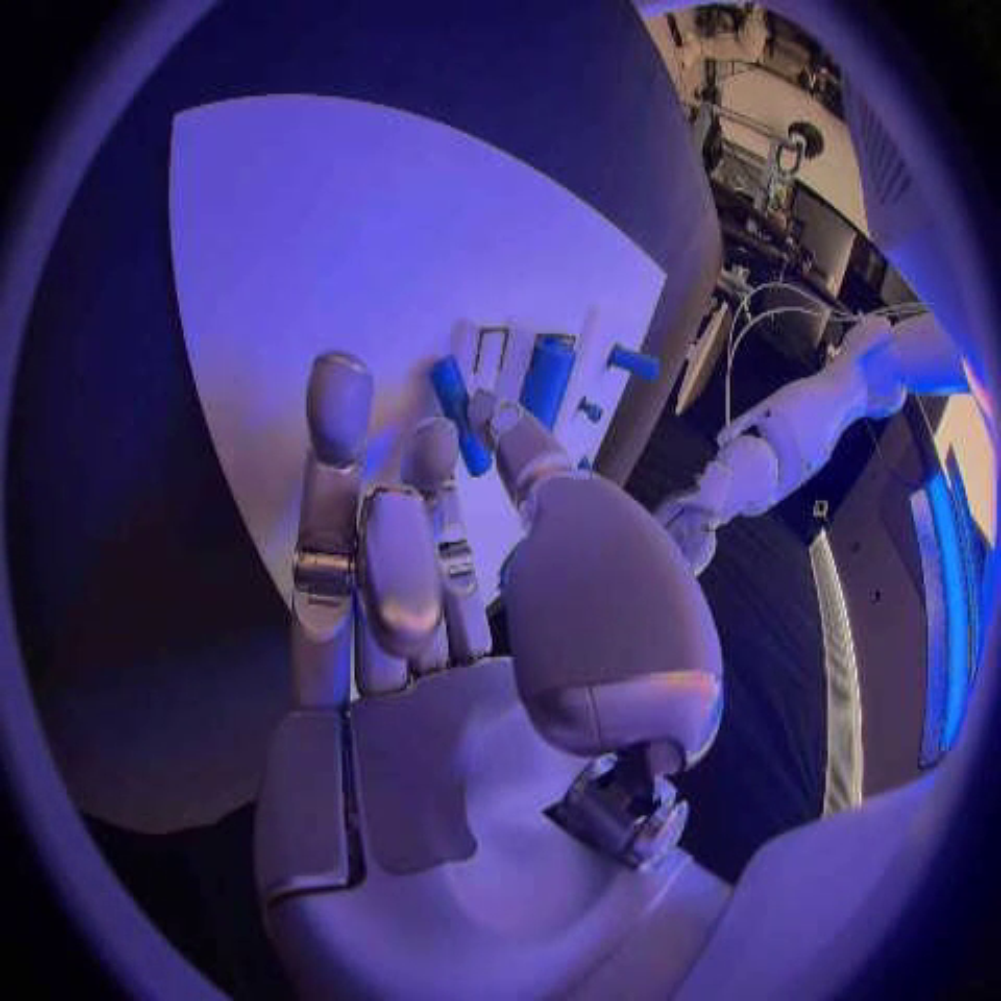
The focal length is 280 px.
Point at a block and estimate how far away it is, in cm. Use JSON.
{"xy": [551, 374], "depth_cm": 14.6}
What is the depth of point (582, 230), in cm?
13.9
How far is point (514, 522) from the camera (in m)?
0.289
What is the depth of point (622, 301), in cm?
21.2
